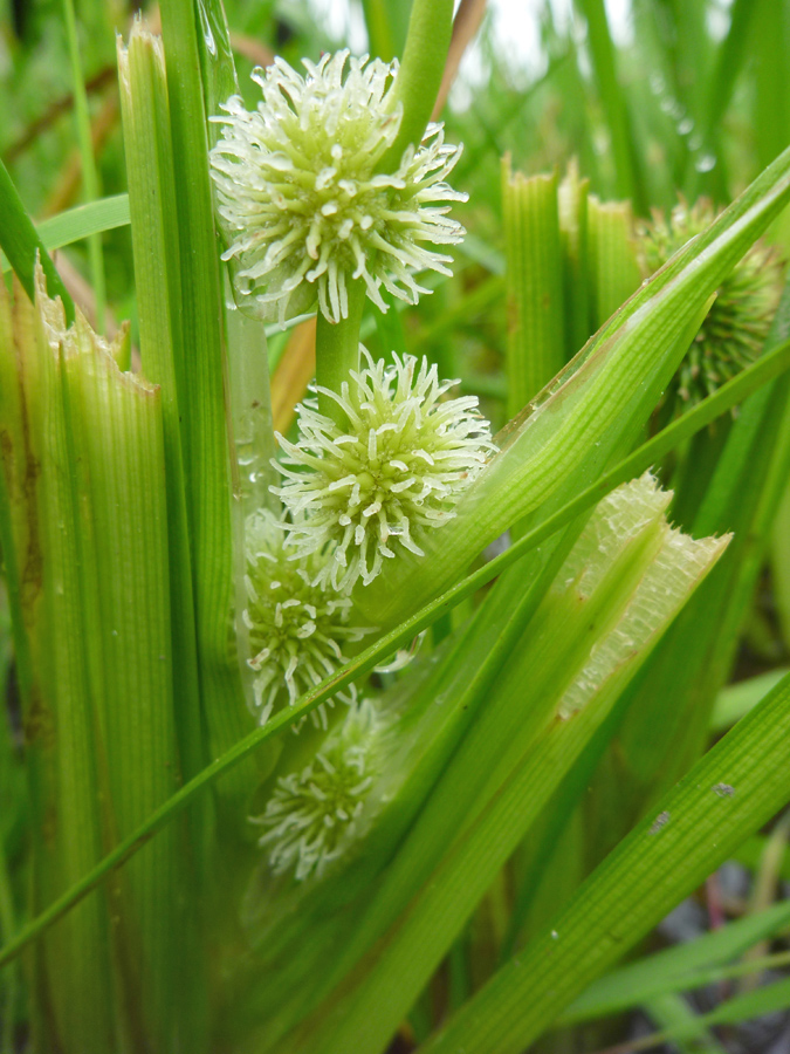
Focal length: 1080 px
Q1. need width of the spiky flower ball @ (329, 189)
I need it in cm.
A1. 2.0

Q2. Before I do anything, I need to know how wide the green stem @ (338, 350) is. I need it in cm.
A2. 0.3

Q3. Let me know the depth of the spiky flower ball @ (329, 189). I need it in cm.
A3. 7.7

